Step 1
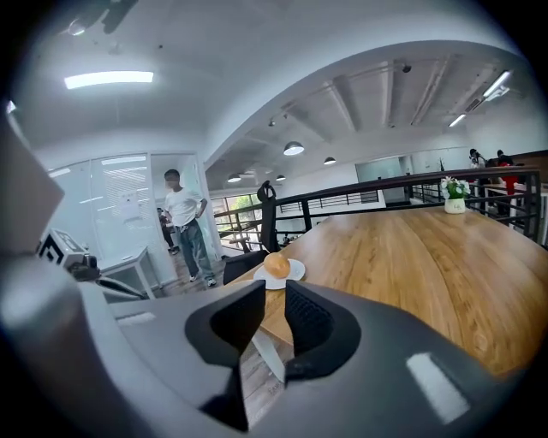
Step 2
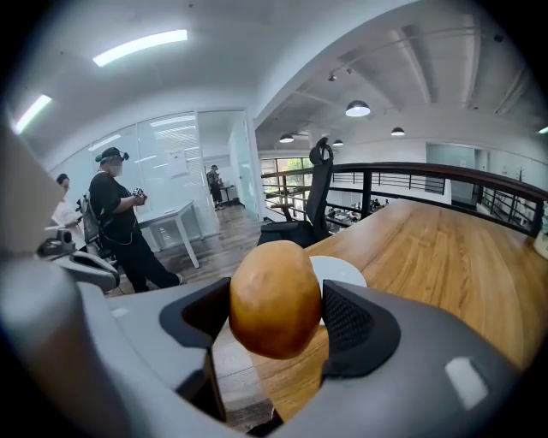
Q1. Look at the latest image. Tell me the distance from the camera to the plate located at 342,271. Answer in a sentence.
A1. The camera sees the plate located at 342,271 at a depth of 22 cm.

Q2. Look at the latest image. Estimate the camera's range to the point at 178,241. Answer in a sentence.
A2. The estimated depth of the point at 178,241 from the camera is 207 cm.

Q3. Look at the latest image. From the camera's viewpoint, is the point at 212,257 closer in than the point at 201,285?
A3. No

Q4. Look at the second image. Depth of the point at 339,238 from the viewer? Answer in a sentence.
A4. The estimated depth of the point at 339,238 from the camera is 35 cm.

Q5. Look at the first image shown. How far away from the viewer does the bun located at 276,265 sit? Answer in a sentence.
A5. From the lens, the bun located at 276,265 is about 34 cm away.

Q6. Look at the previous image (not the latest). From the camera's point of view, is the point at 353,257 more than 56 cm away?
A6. No

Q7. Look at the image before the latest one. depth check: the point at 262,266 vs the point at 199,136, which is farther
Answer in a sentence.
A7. Checking the point at 262,266 against the point at 199,136, the farther from the camera turns out to be the point at 199,136.

